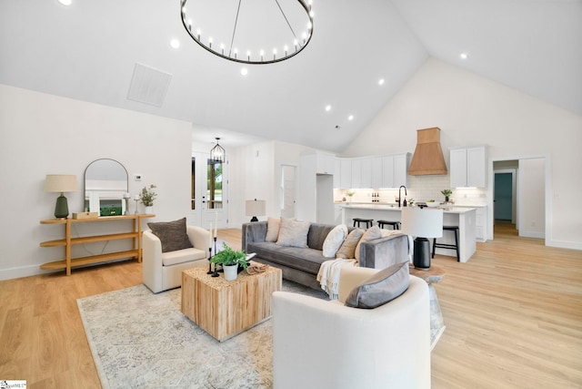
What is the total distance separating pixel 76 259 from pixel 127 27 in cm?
366

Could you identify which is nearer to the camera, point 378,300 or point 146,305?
point 378,300

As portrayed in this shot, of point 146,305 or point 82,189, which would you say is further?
point 82,189

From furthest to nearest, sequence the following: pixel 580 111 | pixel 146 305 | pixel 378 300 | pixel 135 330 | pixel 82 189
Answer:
pixel 580 111 → pixel 82 189 → pixel 146 305 → pixel 135 330 → pixel 378 300

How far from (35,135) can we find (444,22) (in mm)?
7452

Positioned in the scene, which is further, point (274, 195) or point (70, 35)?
point (274, 195)

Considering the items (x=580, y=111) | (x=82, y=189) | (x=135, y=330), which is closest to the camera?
(x=135, y=330)

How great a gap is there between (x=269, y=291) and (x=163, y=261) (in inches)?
61.3

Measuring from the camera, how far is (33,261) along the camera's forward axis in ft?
12.8

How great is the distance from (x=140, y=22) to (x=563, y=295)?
21.5ft

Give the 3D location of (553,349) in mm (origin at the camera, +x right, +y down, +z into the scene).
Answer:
(2109, 1242, 2055)

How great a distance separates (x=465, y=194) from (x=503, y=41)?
3.82 metres

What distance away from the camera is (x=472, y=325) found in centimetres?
243

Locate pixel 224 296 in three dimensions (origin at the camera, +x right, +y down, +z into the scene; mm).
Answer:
(-566, 862, 2164)

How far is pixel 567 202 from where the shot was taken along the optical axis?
5770mm

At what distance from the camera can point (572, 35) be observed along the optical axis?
3.69 metres

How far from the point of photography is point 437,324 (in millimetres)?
2346

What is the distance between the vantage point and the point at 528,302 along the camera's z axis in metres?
2.93

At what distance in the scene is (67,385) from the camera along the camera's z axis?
1693mm

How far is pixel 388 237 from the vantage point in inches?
113

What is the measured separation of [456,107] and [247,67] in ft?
19.6

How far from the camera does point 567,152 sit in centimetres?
578

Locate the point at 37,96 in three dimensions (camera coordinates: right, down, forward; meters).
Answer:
(-3.86, -1.50, 3.89)
